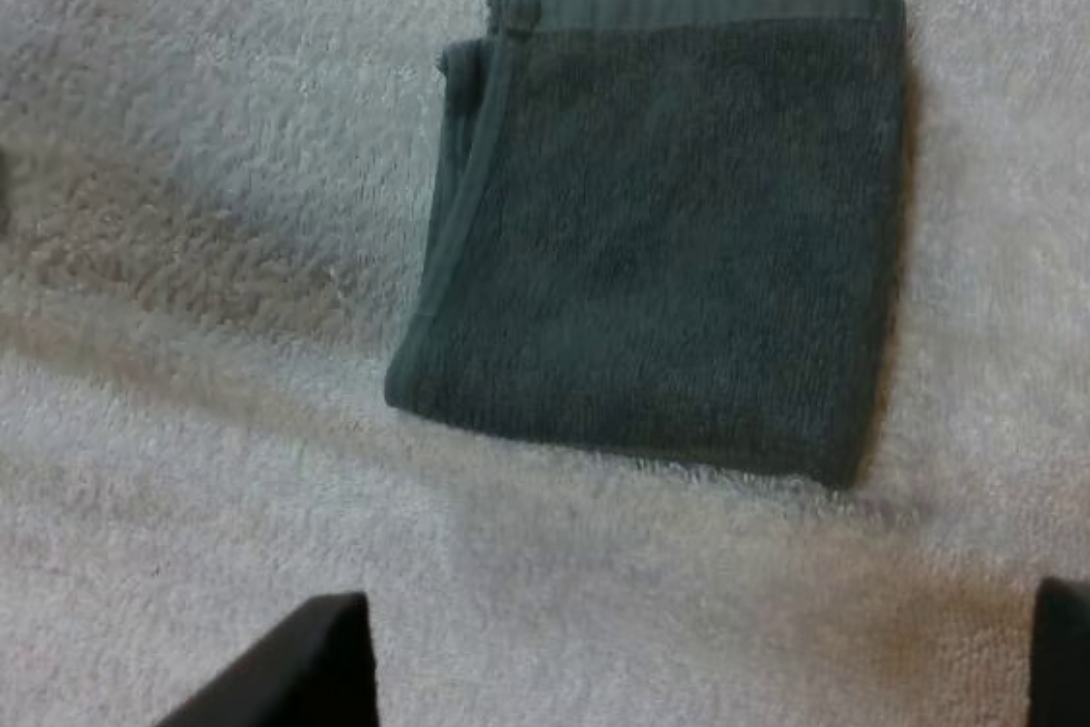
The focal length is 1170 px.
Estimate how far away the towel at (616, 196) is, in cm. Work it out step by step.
Actual span ≈ 14.6 cm
Edge pixels: (439, 170), (896, 237)
Apparent span = √((896 − 439)² + (237 − 170)²) = 462 px
Depth = focal length × actual span ÷ apparent span = 1170 × 14.6 ÷ 462 = 37.0 cm
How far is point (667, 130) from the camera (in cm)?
36.8
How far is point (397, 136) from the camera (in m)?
0.387
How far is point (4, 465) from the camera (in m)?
0.424
